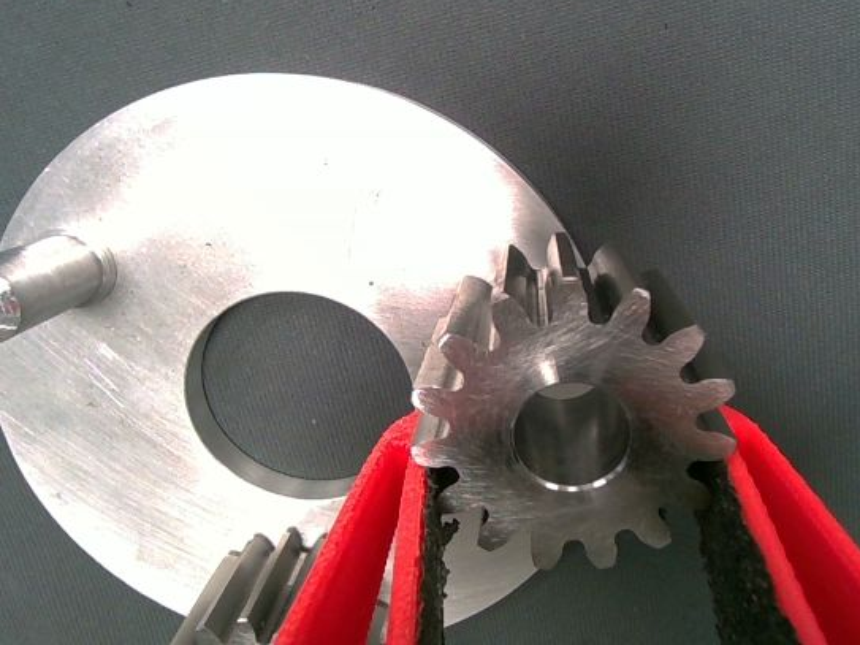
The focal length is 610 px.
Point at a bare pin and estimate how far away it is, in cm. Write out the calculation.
Pixel: (48, 279)
Endpoints: (33, 242), (62, 312)
Span in the image = √((62 − 33)² + (312 − 242)²) = 76 px
Real span ≈ 1.4 cm
Depth = focal length × real span ÷ span in the image = 610 × 1.4 ÷ 76 = 11.2 cm
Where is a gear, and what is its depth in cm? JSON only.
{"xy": [523, 374], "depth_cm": 7.3}
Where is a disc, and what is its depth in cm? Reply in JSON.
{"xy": [238, 202], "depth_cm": 12.1}
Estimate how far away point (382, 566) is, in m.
0.074
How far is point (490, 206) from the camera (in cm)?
12.1
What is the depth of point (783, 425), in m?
0.142
